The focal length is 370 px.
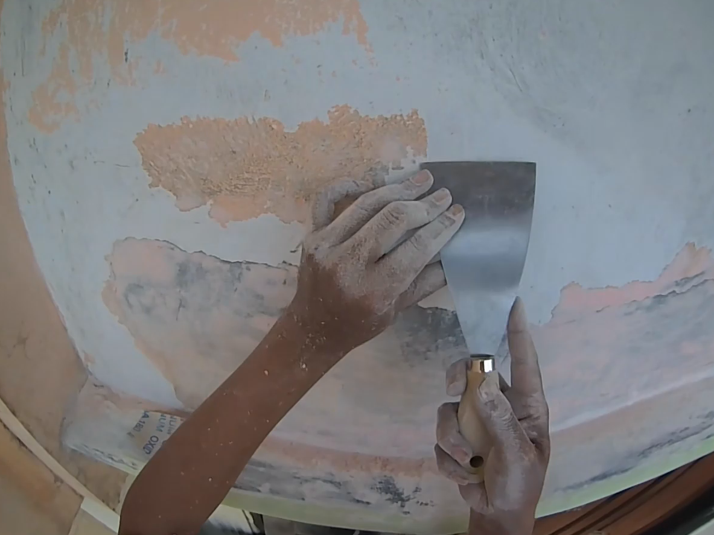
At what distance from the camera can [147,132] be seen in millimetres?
223

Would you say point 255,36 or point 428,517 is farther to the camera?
point 428,517

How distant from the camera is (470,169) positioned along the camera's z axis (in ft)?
0.713

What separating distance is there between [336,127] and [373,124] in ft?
0.075

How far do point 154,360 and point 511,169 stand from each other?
40.0cm

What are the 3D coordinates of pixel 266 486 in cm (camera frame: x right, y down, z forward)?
(-10.5, 25.3, 36.8)

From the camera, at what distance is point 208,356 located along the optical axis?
0.349 m

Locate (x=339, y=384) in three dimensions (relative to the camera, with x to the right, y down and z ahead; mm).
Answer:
(-17, 115, 353)

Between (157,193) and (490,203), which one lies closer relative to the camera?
(490,203)

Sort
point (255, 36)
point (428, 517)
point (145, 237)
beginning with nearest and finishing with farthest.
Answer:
1. point (255, 36)
2. point (145, 237)
3. point (428, 517)

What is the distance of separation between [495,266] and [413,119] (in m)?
0.101

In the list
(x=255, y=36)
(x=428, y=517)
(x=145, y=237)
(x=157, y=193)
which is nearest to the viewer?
(x=255, y=36)

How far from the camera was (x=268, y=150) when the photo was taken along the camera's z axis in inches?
9.02

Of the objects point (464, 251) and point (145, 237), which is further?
point (145, 237)

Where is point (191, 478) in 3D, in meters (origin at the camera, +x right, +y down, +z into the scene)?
(-0.123, 0.155, 0.223)

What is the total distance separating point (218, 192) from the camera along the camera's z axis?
24.8 cm

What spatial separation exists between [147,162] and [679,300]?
1.561 ft

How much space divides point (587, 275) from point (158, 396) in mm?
499

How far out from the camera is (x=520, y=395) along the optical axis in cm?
20.5

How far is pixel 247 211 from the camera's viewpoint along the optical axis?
0.838 feet

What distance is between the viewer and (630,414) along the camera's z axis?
336 millimetres

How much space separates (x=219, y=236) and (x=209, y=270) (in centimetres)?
3.8

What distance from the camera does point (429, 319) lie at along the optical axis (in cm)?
29.4
